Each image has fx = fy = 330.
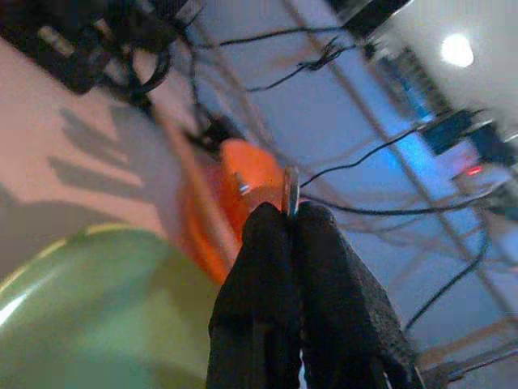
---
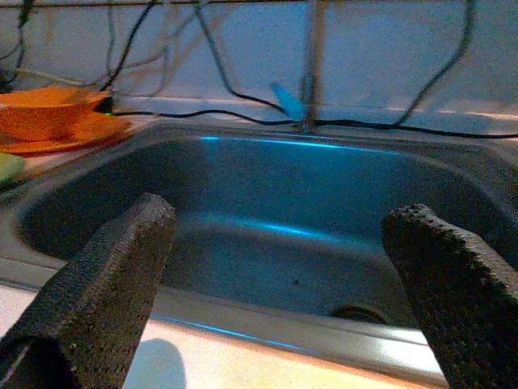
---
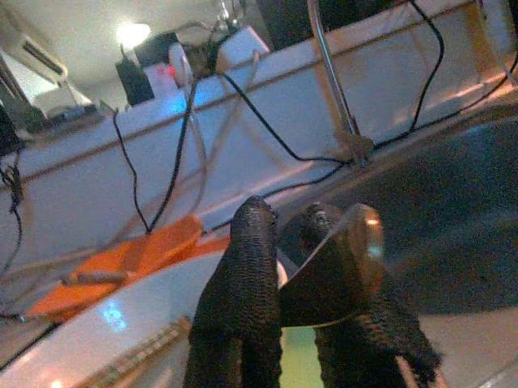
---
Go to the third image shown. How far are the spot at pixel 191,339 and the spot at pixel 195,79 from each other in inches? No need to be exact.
20
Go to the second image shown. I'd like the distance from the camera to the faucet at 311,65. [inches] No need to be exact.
19
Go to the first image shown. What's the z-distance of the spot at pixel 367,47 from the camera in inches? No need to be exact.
17
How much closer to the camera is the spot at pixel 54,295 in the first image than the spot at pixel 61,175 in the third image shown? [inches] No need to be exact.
14
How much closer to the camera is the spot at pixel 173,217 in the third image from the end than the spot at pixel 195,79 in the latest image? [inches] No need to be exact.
9
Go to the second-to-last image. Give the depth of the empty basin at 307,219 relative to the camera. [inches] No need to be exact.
20
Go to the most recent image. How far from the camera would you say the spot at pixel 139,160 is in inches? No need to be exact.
20
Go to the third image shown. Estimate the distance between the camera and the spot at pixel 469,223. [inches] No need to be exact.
21
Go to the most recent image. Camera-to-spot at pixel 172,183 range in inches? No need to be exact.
18
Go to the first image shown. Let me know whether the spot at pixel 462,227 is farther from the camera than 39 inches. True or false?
false
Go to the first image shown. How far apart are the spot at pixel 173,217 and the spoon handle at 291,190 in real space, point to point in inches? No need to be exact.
8
